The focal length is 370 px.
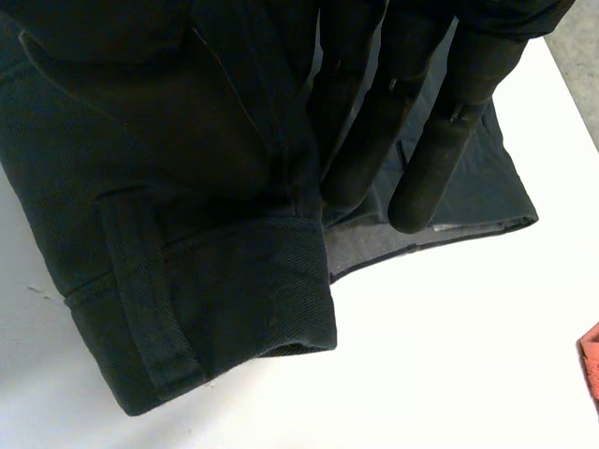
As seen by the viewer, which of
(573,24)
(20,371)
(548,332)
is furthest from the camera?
(573,24)

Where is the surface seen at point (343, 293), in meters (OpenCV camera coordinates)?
(0.024, 0.037, 0.188)

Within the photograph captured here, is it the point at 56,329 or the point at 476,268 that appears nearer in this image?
the point at 56,329

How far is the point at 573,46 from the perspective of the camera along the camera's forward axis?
1.887 ft

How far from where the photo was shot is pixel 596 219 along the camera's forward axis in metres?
0.464

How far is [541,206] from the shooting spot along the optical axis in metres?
0.366

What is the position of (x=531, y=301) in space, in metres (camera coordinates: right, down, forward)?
(0.191, 0.065, 0.298)

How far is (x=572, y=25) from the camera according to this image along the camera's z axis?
22.40 inches

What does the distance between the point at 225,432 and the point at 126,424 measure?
3.5 centimetres

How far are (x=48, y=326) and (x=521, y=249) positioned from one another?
0.337 meters

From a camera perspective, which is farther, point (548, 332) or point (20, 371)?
point (548, 332)

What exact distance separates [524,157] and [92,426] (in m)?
0.421

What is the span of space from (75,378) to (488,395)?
0.231m

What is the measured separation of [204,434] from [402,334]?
0.117 meters

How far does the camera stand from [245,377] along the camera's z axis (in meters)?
0.147

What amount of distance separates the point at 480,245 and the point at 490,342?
0.231ft

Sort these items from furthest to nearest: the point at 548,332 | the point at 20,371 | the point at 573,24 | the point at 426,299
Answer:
the point at 573,24
the point at 548,332
the point at 426,299
the point at 20,371

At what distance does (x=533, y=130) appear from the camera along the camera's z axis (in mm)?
420

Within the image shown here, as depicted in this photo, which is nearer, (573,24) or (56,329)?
(56,329)

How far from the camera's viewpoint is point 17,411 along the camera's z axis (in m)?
0.110

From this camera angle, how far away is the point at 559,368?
292mm

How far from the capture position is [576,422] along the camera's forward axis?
0.282 metres

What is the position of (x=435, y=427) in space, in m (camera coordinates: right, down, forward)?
(0.075, 0.111, 0.197)
